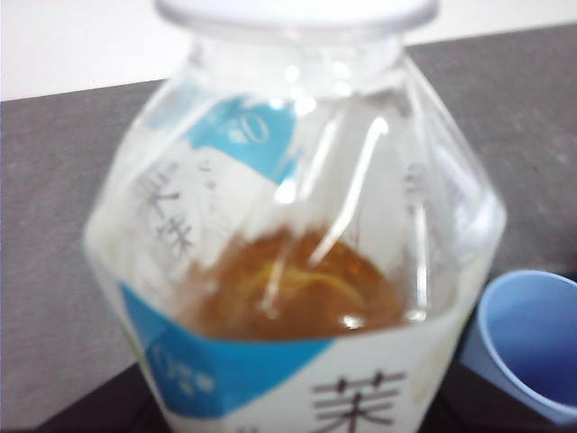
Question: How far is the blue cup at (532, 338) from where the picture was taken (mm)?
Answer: approx. 292 millimeters

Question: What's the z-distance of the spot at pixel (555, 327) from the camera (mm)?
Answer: approx. 274 millimeters

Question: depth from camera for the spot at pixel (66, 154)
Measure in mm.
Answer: approx. 532 millimeters

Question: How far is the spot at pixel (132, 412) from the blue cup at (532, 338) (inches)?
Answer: approx. 11.8 inches

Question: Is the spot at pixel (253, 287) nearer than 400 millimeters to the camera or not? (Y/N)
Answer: Y

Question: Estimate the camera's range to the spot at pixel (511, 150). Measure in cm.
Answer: approx. 49.2 centimeters

